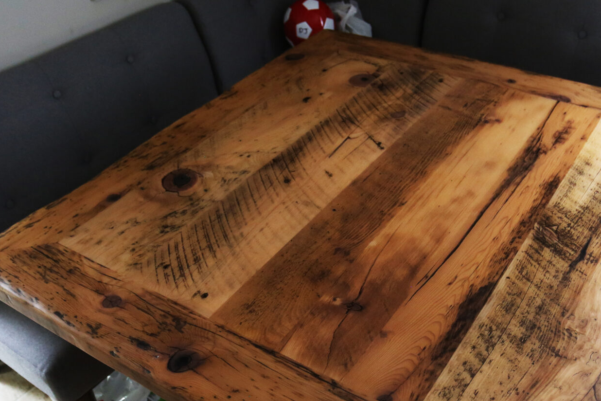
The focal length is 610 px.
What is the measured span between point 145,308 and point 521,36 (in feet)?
5.11

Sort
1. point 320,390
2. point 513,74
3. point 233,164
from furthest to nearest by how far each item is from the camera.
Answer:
point 513,74, point 233,164, point 320,390

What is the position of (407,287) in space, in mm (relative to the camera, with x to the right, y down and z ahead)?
(181, 147, 994)

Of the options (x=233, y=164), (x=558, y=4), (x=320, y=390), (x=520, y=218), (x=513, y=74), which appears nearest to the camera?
(x=320, y=390)

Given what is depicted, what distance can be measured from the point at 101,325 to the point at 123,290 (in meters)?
0.08

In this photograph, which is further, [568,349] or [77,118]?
[77,118]

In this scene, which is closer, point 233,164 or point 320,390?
point 320,390

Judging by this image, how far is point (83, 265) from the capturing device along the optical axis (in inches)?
43.8

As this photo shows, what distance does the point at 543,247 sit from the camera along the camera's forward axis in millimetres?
1047

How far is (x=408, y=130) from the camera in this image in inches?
55.2

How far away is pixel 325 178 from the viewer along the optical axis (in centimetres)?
126

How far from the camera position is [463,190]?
3.94 feet

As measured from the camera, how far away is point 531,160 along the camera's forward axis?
1.27 metres

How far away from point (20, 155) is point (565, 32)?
64.4 inches

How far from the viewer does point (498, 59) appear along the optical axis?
2059 millimetres

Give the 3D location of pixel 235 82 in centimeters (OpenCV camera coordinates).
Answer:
(-22, -41, 225)

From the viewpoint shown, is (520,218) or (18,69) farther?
(18,69)

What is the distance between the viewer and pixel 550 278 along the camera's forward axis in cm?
98

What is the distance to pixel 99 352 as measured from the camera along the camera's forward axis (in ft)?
3.21

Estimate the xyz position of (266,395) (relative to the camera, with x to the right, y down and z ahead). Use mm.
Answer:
(-48, 283, 856)

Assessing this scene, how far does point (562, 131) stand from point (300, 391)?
2.93 feet

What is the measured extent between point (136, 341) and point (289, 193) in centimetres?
43

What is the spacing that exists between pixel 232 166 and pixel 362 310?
50 cm
